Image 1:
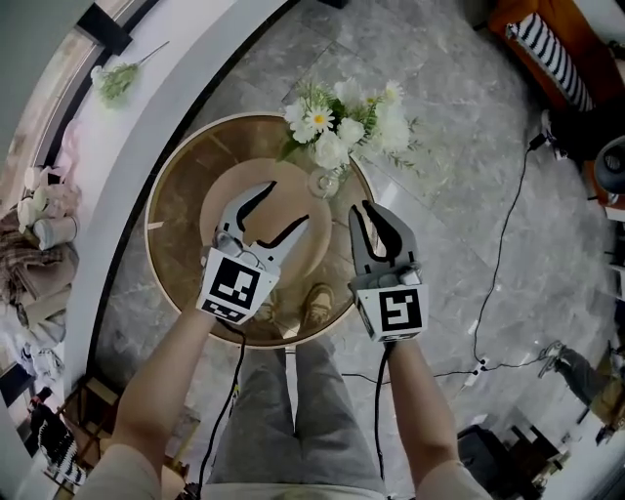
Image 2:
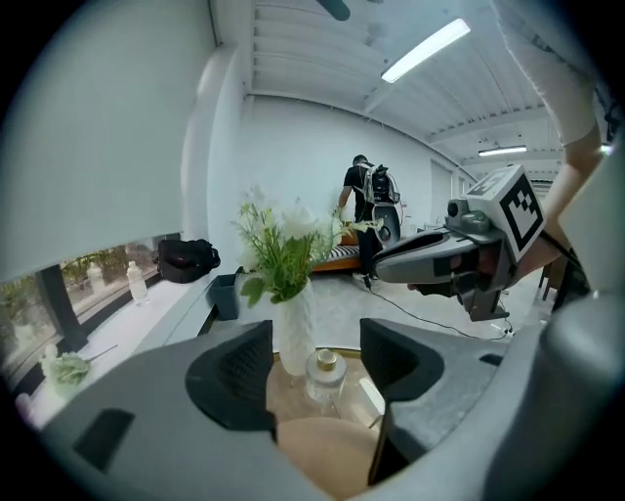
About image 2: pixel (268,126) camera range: 1.76 metres
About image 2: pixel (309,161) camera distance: 2.03 metres
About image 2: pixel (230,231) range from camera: 1.68 metres
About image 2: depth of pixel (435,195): 2.83 metres
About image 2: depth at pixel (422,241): 0.18 metres
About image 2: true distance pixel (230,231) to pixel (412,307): 2.20 metres
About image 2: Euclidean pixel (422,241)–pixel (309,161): 2.29 metres
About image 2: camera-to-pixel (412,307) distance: 1.23 metres
